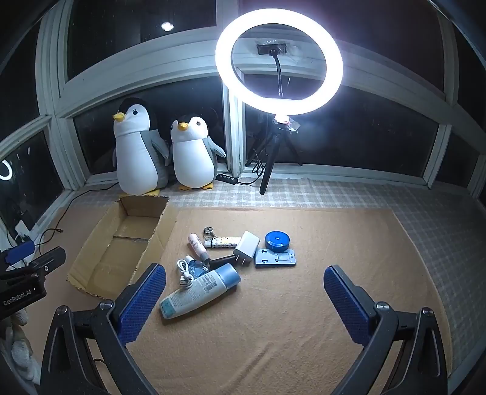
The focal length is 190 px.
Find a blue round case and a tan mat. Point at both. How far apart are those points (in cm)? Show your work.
Blue round case: pixel (277, 240), depth ~ 36.4 cm
Tan mat: pixel (273, 334), depth ~ 23.9 cm
Offset in the image plane ~ 13.0 cm
Depth offset = 36.4 - 23.9 = 12.5 cm
Total distance = sqrt(offset in the image plane**2 + depth offset**2) = sqrt(13.0**2 + 12.5**2) = 18.0 cm
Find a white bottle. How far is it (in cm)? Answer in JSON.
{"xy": [199, 291], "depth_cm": 27.1}
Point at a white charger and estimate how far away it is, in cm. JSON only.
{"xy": [246, 244], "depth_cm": 34.3}
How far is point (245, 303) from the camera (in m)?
0.283
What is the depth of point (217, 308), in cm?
27.6
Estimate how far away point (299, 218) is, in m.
0.433
